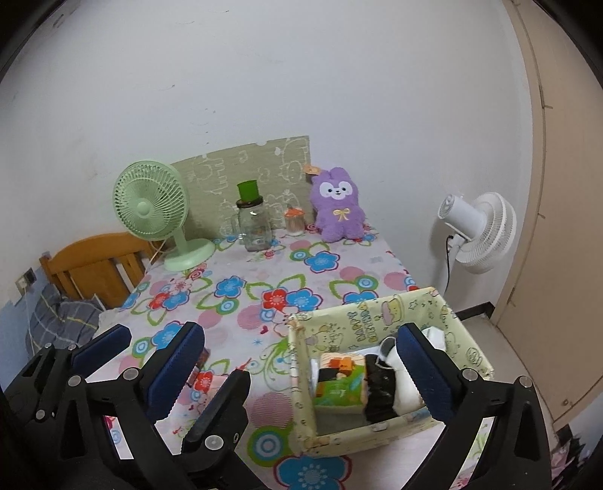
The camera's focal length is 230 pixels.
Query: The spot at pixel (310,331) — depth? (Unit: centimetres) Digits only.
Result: 27.5
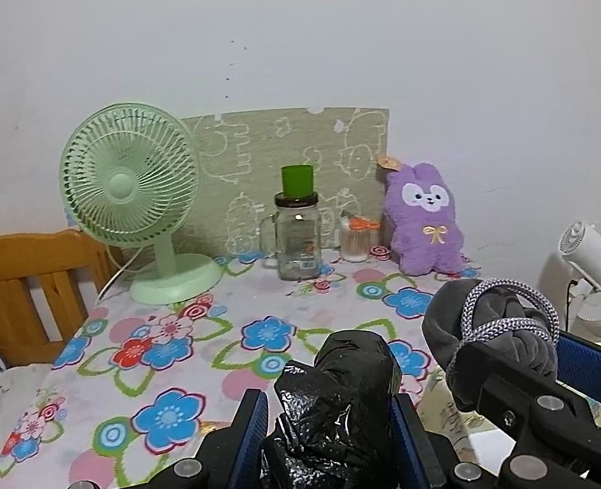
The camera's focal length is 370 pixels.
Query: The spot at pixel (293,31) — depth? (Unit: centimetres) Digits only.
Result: 59.7
